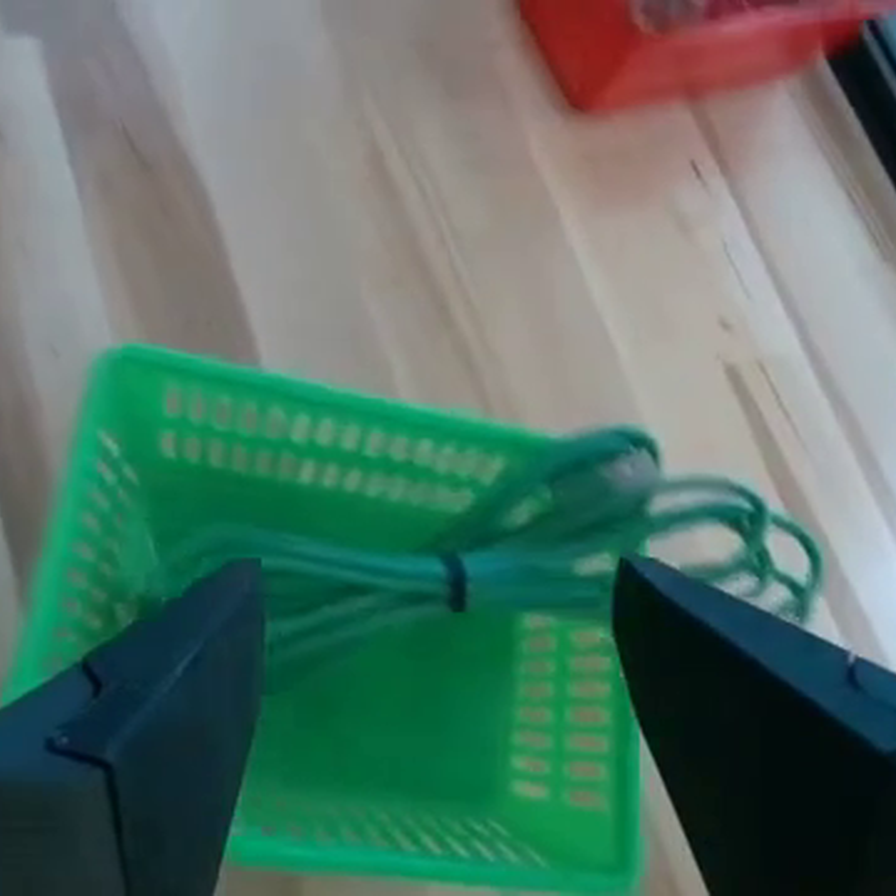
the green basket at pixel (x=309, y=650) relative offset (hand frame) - 1 inch left, 3 inches down, 3 inches forward
